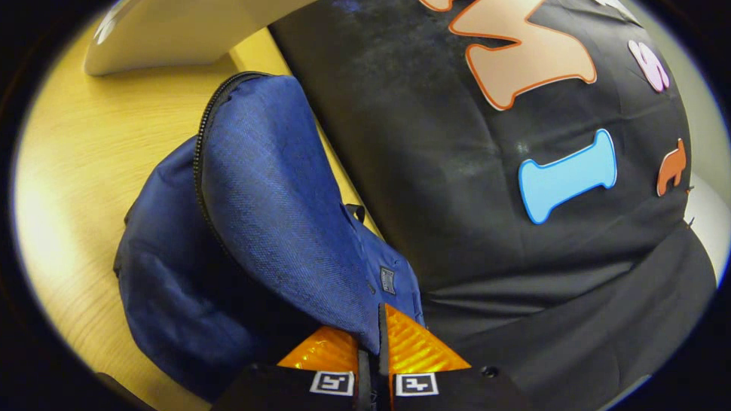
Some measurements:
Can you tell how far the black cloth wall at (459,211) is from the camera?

About 470 mm.

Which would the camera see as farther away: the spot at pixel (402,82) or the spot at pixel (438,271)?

The spot at pixel (438,271).

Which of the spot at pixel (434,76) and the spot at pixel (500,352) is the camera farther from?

The spot at pixel (500,352).

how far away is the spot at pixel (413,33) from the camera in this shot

About 336 mm.

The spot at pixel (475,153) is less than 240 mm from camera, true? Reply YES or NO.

NO.

